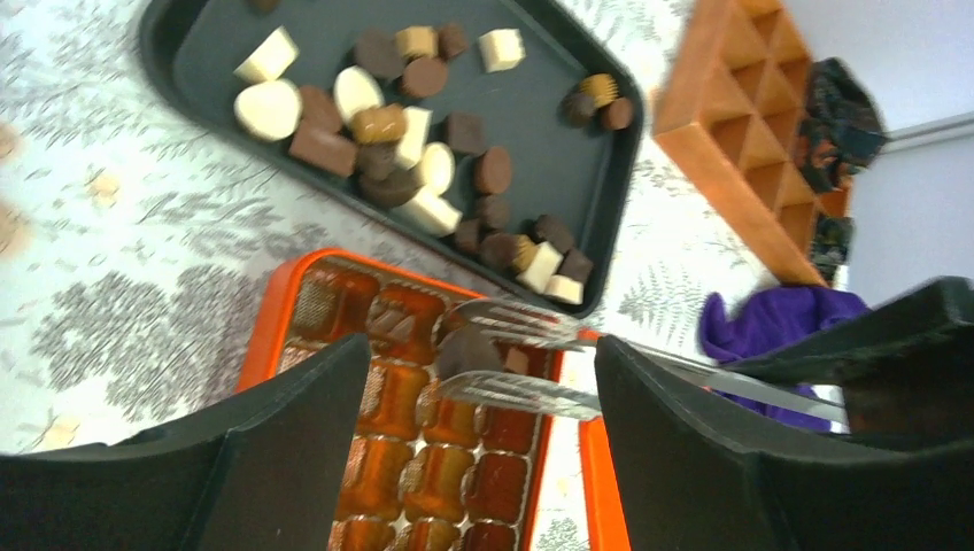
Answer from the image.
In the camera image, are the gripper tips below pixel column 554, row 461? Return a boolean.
False

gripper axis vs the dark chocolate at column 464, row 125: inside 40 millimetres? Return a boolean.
False

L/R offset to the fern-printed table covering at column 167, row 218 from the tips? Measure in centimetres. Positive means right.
-17

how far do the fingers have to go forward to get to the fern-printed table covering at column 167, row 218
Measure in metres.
0.11

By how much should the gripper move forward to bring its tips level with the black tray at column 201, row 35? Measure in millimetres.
193

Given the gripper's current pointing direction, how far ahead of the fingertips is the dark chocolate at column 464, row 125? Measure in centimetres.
22

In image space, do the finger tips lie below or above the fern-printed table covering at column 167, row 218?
Below

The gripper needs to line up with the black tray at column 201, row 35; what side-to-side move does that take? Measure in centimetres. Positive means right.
-16

